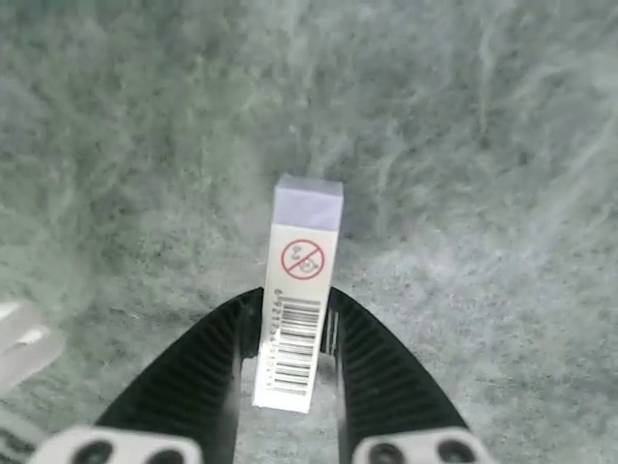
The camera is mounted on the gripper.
Which is the more distant of the spot at (232, 387) and the spot at (398, 277)?
spot at (398, 277)
The spot at (319, 436) nearer to the lens than the small white eraser seen at (299, 310)?
no
Is the spot at (559, 239) at less than 7.3 centimetres from the camera?
no
Give me the range from the camera to the spot at (321, 386). Give it in centimeters.
18.1
Estimate the camera's range to the spot at (581, 302). Give it in centimeters.
15.5
Looking at this photo, what's the depth of the spot at (495, 79) in centimeters?
10.7
